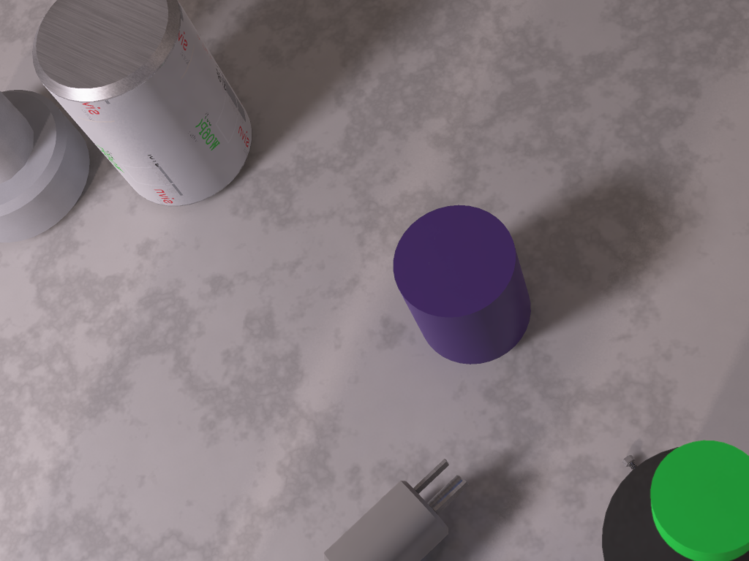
- Give me the depth of the spot at x=166, y=74.
Options: 79 cm | 53 cm
- 53 cm
- How far away from the viewer does the can @ x=145, y=95 sit?
Options: 14 cm | 27 cm | 53 cm | 102 cm
- 53 cm
- What depth would a depth sensor at the camera report for the cylinder @ x=463, y=283?
Options: 33 cm | 75 cm | 50 cm
- 50 cm
- Is the spot at x=54, y=42 less than 20 cm away from where the picture was taken?
Options: No | Yes
- No
